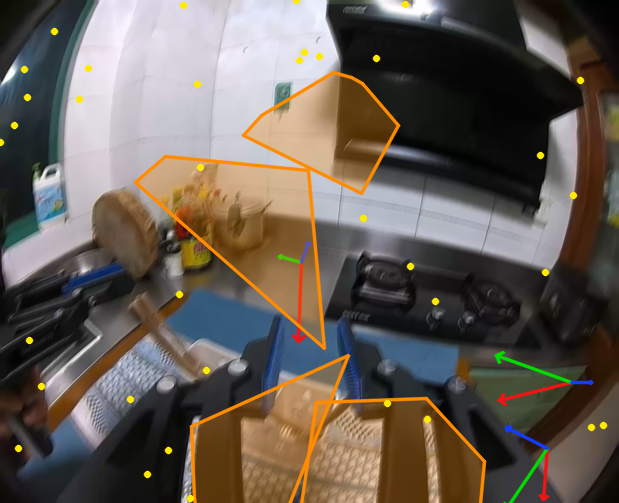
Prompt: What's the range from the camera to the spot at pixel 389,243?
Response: around 93.5 centimetres

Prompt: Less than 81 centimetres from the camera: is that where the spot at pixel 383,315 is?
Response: yes

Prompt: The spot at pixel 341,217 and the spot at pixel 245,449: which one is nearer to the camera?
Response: the spot at pixel 245,449

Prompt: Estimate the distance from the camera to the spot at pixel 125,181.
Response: around 68.9 centimetres

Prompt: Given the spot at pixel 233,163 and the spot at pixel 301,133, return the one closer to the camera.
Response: the spot at pixel 301,133

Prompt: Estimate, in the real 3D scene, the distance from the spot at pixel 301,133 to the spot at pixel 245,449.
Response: around 101.2 centimetres

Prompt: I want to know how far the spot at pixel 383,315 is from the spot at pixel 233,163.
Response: around 91.4 centimetres

